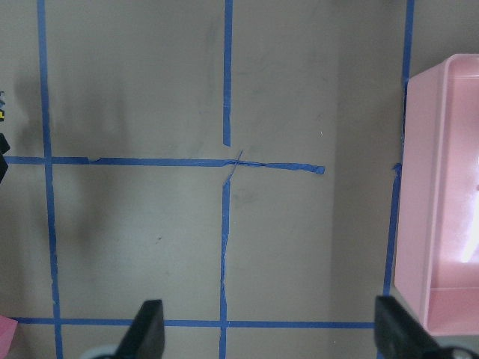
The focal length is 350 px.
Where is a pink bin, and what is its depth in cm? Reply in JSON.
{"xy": [436, 278], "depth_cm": 50.0}
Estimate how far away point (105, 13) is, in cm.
44.3
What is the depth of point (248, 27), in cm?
44.7
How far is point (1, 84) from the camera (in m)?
0.455
